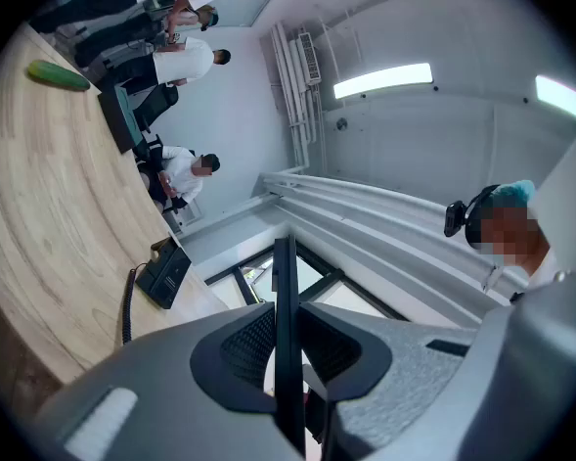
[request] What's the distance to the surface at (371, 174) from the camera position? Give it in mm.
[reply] 2117
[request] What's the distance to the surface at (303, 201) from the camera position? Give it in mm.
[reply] 1778
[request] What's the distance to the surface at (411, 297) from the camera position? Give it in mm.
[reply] 788
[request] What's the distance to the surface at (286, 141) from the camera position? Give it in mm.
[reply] 2631
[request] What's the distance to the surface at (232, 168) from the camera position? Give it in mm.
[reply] 2324
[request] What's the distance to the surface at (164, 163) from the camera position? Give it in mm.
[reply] 1054
